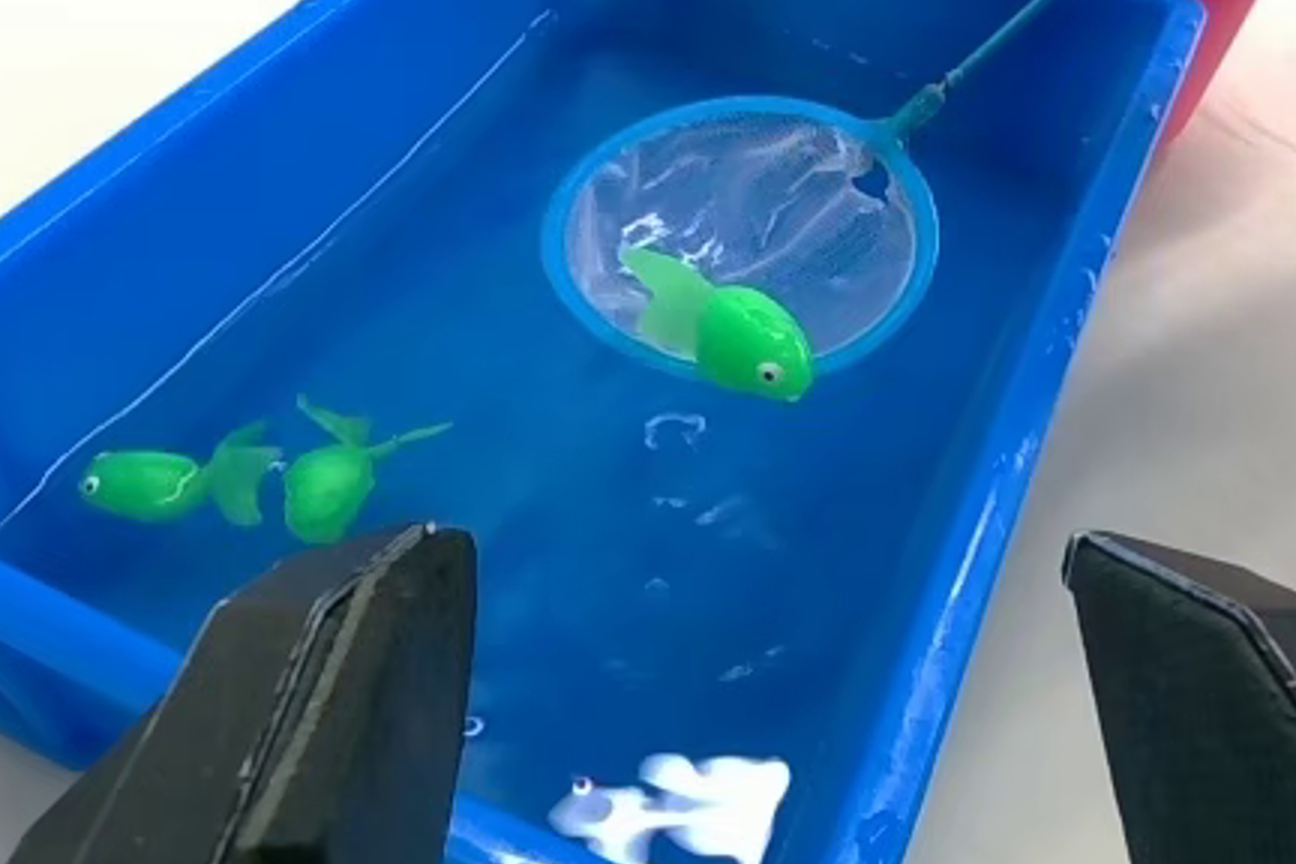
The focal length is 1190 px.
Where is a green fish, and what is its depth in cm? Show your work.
Position in the image: (721, 322)
Endpoints: (649, 293), (815, 376)
Span in the image = sqrt((815 - 649)**2 + (376 - 293)**2) = 186 px
True span ~ 3.7 cm
Depth = focal length * true span / span in the image = 1190 * 3.7 / 186 = 23.7 cm
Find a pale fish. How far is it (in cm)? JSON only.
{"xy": [679, 820], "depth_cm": 20.5}
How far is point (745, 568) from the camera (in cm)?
23.7
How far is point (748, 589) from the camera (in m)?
0.23
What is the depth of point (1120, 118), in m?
0.28
